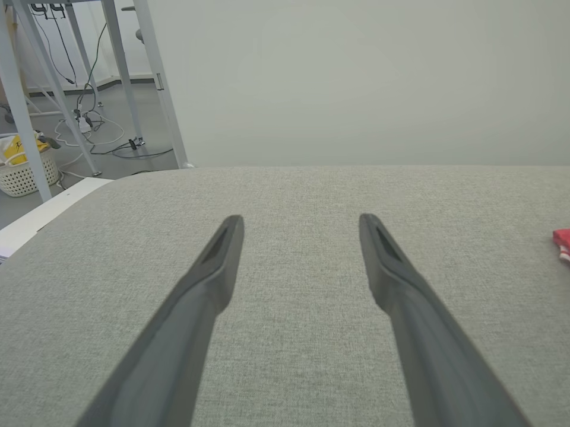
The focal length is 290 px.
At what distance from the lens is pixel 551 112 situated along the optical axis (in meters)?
0.539

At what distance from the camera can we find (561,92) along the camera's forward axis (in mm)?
515

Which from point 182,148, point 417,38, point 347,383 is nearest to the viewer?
point 347,383

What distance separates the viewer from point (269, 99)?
1.977ft

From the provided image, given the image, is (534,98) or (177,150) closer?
(534,98)

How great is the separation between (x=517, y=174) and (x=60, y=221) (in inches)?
23.99

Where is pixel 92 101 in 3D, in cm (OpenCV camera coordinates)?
(-152.6, -89.2, 225.0)

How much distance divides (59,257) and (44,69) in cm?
116.9

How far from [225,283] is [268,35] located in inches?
22.50

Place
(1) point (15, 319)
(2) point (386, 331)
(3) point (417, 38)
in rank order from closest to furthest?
1. (2) point (386, 331)
2. (1) point (15, 319)
3. (3) point (417, 38)

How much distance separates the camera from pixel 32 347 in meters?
0.214

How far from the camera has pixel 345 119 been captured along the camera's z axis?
0.604 m

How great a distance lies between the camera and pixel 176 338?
6.3cm

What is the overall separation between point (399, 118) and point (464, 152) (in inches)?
6.56

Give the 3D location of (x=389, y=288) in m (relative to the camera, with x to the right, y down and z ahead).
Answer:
(0.028, 0.020, 0.078)

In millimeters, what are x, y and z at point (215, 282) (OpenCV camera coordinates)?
(-18, 18, 77)

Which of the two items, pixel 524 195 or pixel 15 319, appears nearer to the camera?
pixel 15 319

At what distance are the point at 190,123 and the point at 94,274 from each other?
48.1 centimetres

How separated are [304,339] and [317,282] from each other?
1.95 inches

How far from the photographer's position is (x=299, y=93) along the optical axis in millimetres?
587

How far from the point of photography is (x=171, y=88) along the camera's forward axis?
0.622 metres

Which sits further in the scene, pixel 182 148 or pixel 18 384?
pixel 182 148

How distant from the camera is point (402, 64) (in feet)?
1.726
